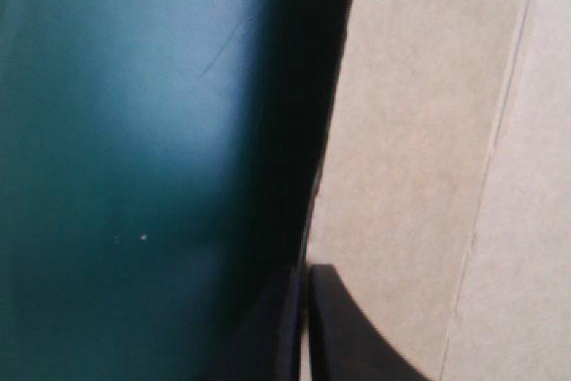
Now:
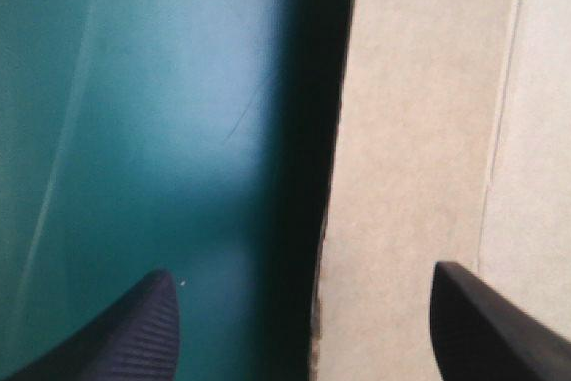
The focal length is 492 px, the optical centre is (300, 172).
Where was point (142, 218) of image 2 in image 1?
[95, 160]
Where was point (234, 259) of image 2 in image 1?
[203, 216]
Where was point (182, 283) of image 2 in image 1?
[143, 237]
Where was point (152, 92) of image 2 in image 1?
[115, 8]
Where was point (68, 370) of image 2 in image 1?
on the gripper
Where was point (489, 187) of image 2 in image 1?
[490, 156]
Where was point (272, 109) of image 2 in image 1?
[257, 44]
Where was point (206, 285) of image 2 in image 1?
[169, 244]
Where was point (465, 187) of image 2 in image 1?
[466, 152]
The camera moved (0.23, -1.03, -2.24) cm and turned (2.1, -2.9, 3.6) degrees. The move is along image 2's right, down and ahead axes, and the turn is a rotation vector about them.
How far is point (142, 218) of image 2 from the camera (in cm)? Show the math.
In image 1: (95, 160)
Lens distortion: small
Corrected for the turn = (95, 160) rotated by (-2.1, 2.9, -3.6) degrees = (124, 190)
Disparity in y = 190 - 218 = -28 px
Pixels from centre = 190 - 172 = 18 px
Depth = (focal length × move down - pixels from centre × move ahead) / disparity = (492 × (-1.03) - 18 × (-2.24)) / (-28) = (-506.76 - (-40.32)) / (-28) = -466.44 / (-28) = 16.7 cm
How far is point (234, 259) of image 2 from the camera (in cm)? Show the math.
In image 1: (203, 216)
Lens distortion: small
Corrected for the turn = (203, 216) rotated by (-2.1, 2.9, -3.6) degrees = (232, 239)
Disparity in y = 239 - 259 = -20 px
Pixels from centre = 239 - 172 = 67 px
Depth = (focal length × move down - pixels from centre × move ahead) / disparity = (492 × (-1.03) - 67 × (-2.24)) / (-20) = (-506.76 - (-150.08)) / (-20) = -356.68 / (-20) = 17.8 cm
